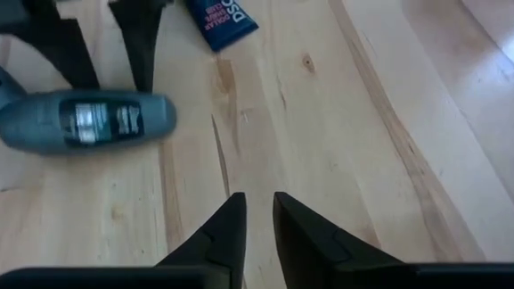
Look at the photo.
If the picture were rotated 90 degrees to the left, would the dark grey oval deodorant bottle seen at (67, 121) sit above or below the dark blue tube?
below
After swapping the positions of the dark blue tube and the dark grey oval deodorant bottle seen at (67, 121) in an editor, which side of the dark grey oval deodorant bottle seen at (67, 121) is the dark blue tube on, right or left?
left
In a top-to-bottom list of what's in the photo, would the dark blue tube be placed ahead of the dark grey oval deodorant bottle seen at (67, 121)?
yes
